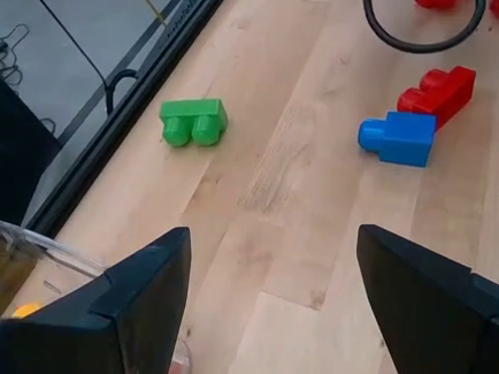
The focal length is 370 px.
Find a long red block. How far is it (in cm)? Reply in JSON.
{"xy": [439, 98], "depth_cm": 31.7}
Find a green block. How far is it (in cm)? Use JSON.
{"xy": [194, 117], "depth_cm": 37.2}
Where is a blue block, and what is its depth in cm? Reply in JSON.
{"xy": [396, 136], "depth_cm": 30.5}
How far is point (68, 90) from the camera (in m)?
2.028
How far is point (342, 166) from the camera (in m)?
0.338
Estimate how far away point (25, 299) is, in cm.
32.9
